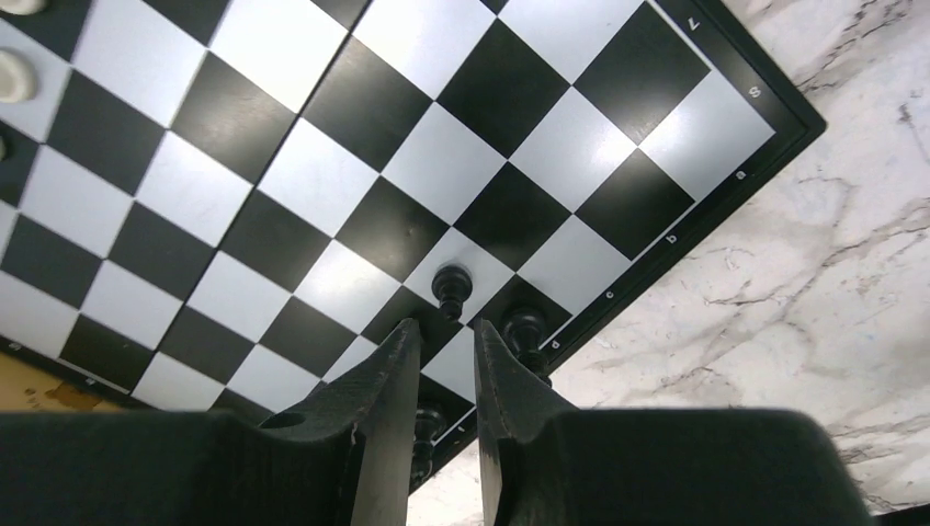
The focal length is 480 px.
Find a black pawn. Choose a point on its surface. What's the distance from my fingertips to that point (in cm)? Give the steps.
Where the fingertips would meet: at (446, 328), depth ≈ 14.9 cm
Black pawn: at (453, 279), depth ≈ 18.2 cm
Ahead = object depth − fingertip depth = 18.2 − 14.9 = 3.3 cm
Right of the fingertips ≈ 0.1 cm
Down from the fingertips ≈ -1.4 cm
Distance = √(ahead² + right² + down²) = √(3.3² + 0.1² + (-1.4)²) = 3.6 cm
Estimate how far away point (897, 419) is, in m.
0.246
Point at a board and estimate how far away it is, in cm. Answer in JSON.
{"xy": [279, 152], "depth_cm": 16.3}
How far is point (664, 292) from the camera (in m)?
0.209
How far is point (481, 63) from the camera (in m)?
0.149
